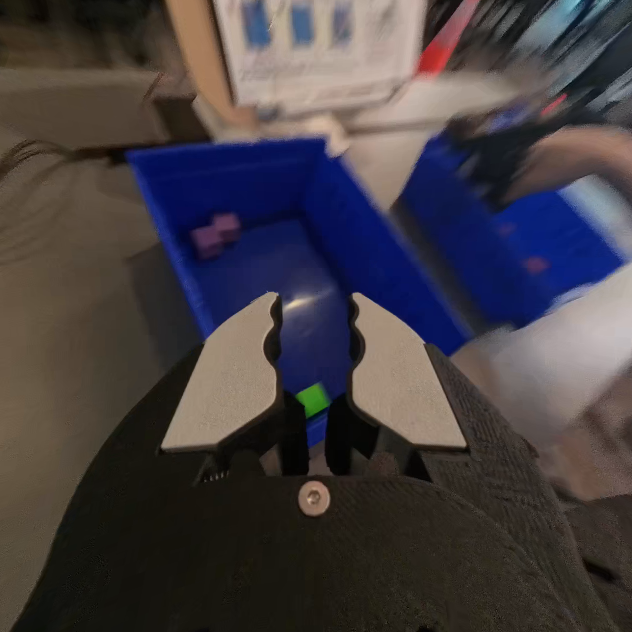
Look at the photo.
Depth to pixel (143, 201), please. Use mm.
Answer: 330 millimetres or so.
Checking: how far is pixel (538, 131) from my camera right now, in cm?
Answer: Approximately 29.7 centimetres.
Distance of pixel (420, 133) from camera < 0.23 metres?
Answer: No
